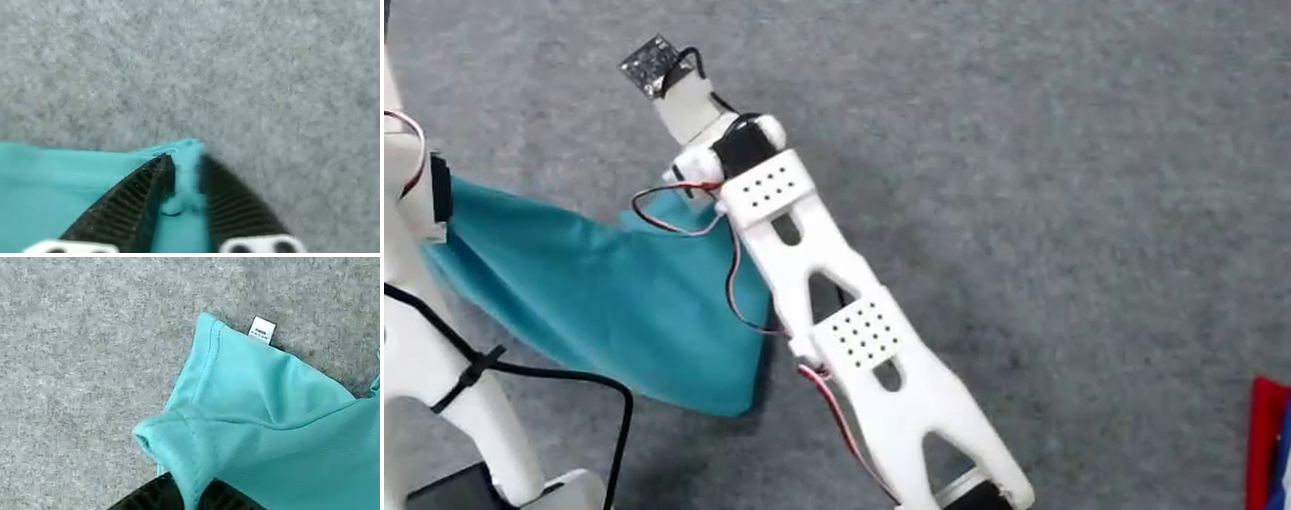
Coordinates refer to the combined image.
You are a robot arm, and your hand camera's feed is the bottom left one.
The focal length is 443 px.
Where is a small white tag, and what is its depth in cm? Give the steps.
Position in the image: (263, 329)
Opposite edges: (251, 325), (272, 334)
Apparent span = sqrt((272 - 251)^2 + (334 - 325)^2) = 23 px
True span ≈ 1.6 cm
Distance from the camera = focal length * true span / apparent span = 443 * 1.6 / 23 = 30.8 cm
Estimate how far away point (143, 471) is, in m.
0.328
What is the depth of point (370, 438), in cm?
26.3
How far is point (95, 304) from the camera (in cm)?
34.1
